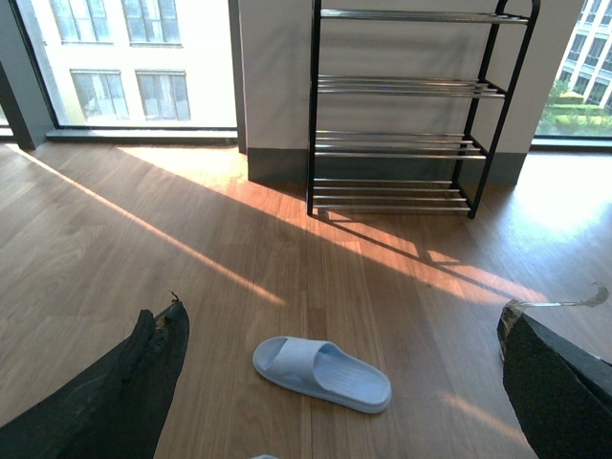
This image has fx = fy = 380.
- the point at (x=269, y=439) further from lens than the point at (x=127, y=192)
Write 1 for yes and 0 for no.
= 0
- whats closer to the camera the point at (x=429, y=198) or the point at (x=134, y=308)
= point at (x=134, y=308)
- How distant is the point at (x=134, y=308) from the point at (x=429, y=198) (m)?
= 0.91
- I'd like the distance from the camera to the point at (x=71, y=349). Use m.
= 0.68
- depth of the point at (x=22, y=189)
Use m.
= 1.20
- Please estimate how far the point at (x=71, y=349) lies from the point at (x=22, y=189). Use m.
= 0.79
